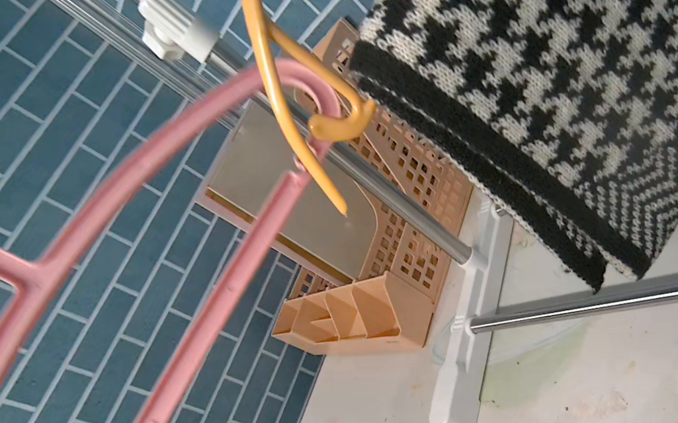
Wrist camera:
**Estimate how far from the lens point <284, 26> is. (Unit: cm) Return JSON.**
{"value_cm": 69.6}

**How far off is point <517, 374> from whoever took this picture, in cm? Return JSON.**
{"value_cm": 42.5}

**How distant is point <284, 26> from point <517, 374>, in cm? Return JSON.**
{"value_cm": 53.4}

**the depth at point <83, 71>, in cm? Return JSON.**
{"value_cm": 82.0}

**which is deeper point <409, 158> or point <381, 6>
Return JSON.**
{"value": "point <409, 158>"}

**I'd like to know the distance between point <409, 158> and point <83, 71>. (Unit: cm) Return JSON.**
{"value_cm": 50.6}

